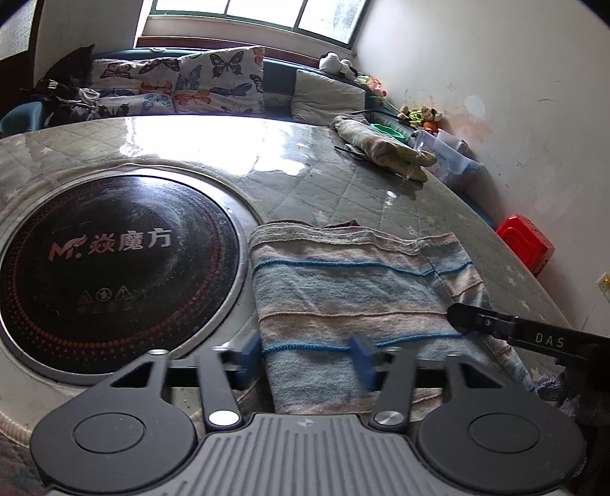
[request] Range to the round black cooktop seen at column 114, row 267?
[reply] 18.0 centimetres.
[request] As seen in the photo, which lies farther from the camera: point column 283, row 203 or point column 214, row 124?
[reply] Point column 214, row 124.
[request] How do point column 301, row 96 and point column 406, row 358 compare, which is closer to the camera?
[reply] Point column 406, row 358.
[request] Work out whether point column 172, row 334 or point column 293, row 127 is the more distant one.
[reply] Point column 293, row 127.
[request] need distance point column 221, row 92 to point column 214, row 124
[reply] 139.6 centimetres.
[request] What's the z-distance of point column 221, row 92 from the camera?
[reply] 146.1 centimetres.
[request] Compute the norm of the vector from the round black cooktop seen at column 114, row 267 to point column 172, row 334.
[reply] 7.7 centimetres.
